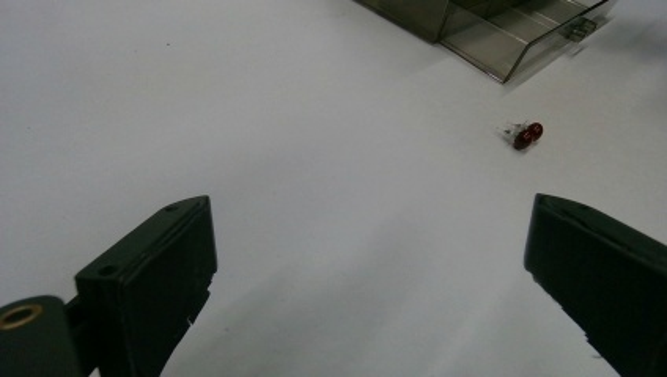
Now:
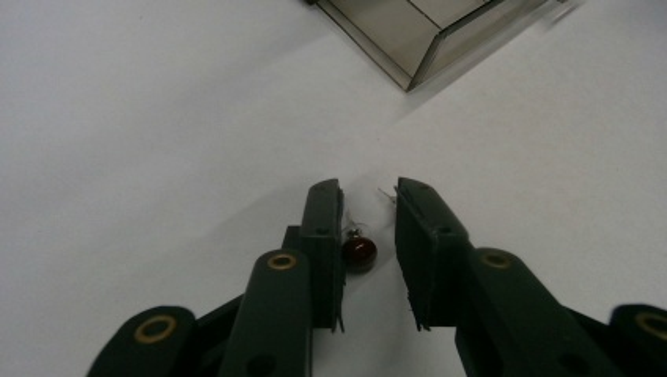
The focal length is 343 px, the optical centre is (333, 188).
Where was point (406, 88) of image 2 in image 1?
[502, 82]
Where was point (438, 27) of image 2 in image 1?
[526, 42]
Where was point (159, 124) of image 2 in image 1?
[377, 94]
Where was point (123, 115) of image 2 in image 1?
[357, 90]
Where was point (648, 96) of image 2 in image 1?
[643, 89]
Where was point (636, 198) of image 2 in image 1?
[653, 134]
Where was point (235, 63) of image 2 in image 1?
[404, 70]
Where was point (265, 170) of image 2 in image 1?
[442, 115]
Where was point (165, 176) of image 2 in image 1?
[391, 116]
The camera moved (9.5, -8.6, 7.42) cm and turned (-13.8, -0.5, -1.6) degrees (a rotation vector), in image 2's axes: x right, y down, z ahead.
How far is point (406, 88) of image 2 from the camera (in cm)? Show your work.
Same point in image 1: (502, 82)
Lens distortion: small
Corrected for the turn = (502, 82) rotated by (13.8, 0.5, 1.6) degrees = (530, -13)
Shift in x = 530 - 406 = 124 px
Pixels from centre = 530 - 333 = 197 px
Depth = (focal length · move right - pixels from centre · move ahead) / shift = (343 · 9.5 - 197 · 7.42) / 124 = (3258.5 - 1461.74) / 124 = 1796.76 / 124 = 14.5 cm
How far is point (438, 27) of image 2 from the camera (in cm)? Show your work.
Same point in image 1: (526, 42)
Lens distortion: small
Corrected for the turn = (526, 42) rotated by (13.8, 0.5, 1.6) degrees = (565, -64)
Shift in x = 565 - 438 = 127 px
Pixels from centre = 565 - 333 = 232 px
Depth = (focal length · move right - pixels from centre · move ahead) / shift = (343 · 9.5 - 232 · 7.42) / 127 = (3258.5 - 1721.44) / 127 = 1537.06 / 127 = 12.1 cm
